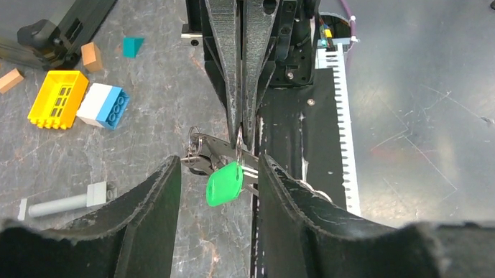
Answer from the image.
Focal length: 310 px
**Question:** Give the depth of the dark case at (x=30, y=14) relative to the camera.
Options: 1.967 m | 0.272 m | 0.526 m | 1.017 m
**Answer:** 0.526 m

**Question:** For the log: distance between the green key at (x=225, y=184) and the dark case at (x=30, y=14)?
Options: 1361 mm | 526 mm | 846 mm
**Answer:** 526 mm

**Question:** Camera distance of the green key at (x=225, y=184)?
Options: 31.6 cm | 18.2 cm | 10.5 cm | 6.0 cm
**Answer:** 18.2 cm

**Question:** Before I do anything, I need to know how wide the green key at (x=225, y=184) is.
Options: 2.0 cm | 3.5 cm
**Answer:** 2.0 cm

